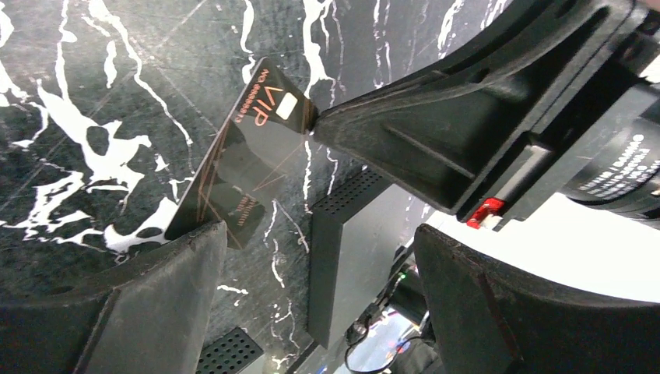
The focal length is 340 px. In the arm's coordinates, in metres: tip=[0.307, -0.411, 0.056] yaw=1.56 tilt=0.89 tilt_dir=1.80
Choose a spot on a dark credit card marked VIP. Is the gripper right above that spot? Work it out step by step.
Dark credit card marked VIP: pixel (246, 167)
Going straight down, the gripper lands at: (257, 191)
Error right in the picture ~ -0.004 m
Error up in the picture ~ 0.018 m
Picture right, in the arm's axes = (cos(yaw), sin(yaw)) = (cos(1.56), sin(1.56)) = (0.011, 1.000)
Picture up, in the arm's axes = (-sin(yaw), cos(yaw)) = (-1.000, 0.011)
Move = error right * picture right + error up * picture up = -0.004 * (0.011, 1.000) + 0.018 * (-1.000, 0.011) = (-0.018, -0.004) m
New position = tip + move = (0.307, -0.411) + (-0.018, -0.004) = (0.289, -0.415) m
Length of the move = sqrt((-0.018)**2 + (-0.004)**2) = 0.018 m
Lined up (within 0.02 m)? 0.018 < 0.02, so yes
